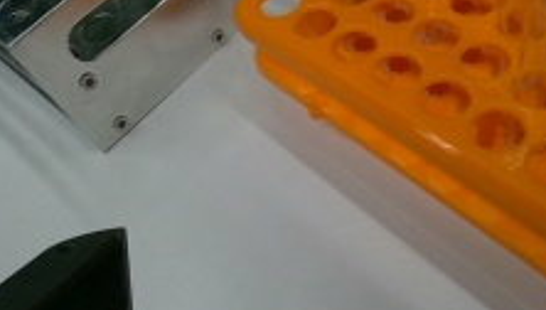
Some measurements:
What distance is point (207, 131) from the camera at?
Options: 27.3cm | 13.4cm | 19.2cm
27.3cm

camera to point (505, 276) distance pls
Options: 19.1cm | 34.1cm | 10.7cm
19.1cm

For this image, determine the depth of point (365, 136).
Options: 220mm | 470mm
220mm

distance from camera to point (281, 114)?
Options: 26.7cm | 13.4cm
26.7cm

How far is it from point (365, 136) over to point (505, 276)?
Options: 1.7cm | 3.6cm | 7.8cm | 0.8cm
7.8cm

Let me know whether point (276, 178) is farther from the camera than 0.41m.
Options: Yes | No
No

